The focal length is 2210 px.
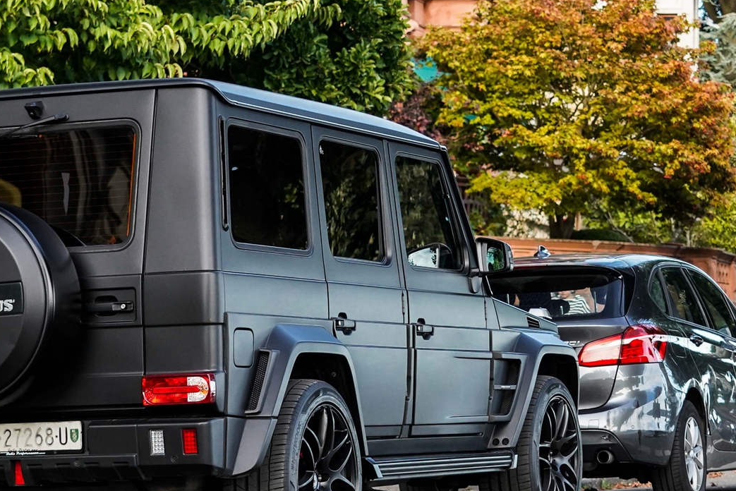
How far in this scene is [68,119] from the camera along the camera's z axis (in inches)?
405

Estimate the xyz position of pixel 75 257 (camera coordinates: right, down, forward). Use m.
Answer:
(-1.33, 0.05, 10.12)

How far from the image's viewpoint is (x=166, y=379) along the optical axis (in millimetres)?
9936

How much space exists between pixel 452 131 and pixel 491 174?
1.11m

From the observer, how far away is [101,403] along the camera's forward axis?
10098 millimetres

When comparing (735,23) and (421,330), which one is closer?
(421,330)

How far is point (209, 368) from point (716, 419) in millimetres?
7021

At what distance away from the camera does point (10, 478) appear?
404 inches

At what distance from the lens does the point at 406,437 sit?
11.7 meters

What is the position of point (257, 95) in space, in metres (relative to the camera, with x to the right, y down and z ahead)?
(-0.53, -0.72, 10.61)

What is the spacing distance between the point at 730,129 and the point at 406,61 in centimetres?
1115

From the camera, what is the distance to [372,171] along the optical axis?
1173cm

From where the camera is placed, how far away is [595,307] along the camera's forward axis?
15377mm

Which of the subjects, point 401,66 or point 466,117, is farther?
point 466,117

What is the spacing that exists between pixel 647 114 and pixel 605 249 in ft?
8.74

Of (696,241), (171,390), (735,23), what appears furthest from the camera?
(735,23)

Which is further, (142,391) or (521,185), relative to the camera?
(521,185)

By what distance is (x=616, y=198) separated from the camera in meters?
36.7

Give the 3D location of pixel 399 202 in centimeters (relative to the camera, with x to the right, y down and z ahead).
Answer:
(17, -23, 1197)

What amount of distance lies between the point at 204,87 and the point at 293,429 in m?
1.63

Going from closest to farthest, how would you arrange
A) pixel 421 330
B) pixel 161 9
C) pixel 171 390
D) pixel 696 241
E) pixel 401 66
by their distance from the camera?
pixel 171 390 → pixel 421 330 → pixel 161 9 → pixel 401 66 → pixel 696 241

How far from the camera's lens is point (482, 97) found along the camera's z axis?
35494 millimetres

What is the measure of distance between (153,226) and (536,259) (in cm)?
566
